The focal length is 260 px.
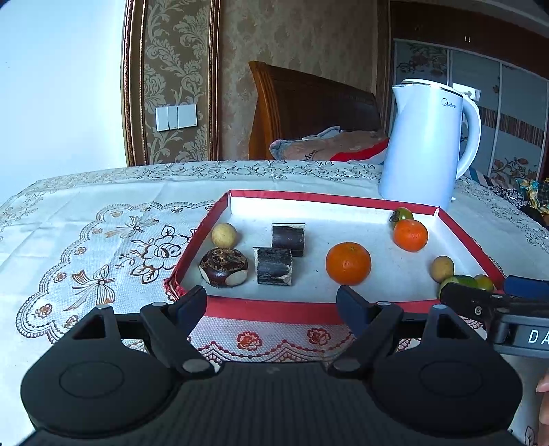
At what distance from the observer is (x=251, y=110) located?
118.4 centimetres

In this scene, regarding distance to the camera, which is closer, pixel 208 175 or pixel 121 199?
pixel 121 199

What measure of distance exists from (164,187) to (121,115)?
19.38 inches

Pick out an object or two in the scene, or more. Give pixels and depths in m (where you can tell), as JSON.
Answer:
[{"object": "lace tablecloth", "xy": [102, 240]}, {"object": "small yellow fruit", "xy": [224, 235], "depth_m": 0.260}, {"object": "orange", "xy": [348, 263], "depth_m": 0.218}, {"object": "tray", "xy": [274, 308], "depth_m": 0.178}, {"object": "dark brown bulb", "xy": [224, 268], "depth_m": 0.215}]

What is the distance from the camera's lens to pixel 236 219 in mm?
336

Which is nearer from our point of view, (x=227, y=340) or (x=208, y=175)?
(x=227, y=340)

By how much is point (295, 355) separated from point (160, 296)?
0.127 meters

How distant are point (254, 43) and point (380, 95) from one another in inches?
81.07

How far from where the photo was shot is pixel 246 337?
0.589 ft

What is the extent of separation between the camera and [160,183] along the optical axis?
0.448 meters

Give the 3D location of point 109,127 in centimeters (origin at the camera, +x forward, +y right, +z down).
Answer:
(68.9, -54.5, -33.8)

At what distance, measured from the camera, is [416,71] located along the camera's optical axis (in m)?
2.614

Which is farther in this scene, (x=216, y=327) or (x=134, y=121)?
(x=134, y=121)

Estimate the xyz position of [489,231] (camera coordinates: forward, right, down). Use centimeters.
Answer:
(34.4, 39.8, 0.5)

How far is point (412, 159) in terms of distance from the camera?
37.7cm

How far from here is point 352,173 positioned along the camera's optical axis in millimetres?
562

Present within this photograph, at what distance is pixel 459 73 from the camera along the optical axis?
2220 millimetres

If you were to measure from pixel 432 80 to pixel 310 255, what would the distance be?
369.0cm
